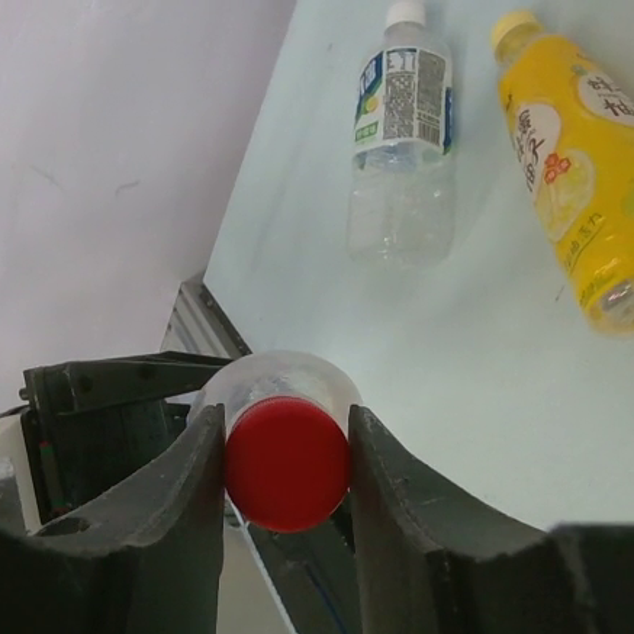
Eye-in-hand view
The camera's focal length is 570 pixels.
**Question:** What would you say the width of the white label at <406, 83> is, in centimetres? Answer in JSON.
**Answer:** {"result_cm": 6.8}

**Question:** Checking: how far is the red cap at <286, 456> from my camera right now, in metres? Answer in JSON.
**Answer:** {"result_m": 0.128}

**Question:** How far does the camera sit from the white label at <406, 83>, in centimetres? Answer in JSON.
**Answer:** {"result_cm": 39.7}

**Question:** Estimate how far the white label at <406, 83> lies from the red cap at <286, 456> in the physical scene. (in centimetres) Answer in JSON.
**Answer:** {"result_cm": 35.2}

